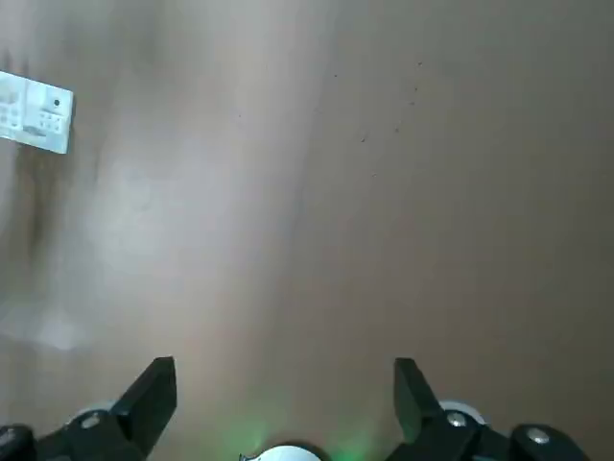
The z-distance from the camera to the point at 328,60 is 53.9 centimeters.
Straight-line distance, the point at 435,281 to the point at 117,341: 55.3 centimeters.
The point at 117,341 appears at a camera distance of 65.1 centimeters.
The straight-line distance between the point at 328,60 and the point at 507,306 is 46.9 centimeters.
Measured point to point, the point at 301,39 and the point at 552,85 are 36.3 centimeters apart.
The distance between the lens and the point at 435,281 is 58.8 centimeters.
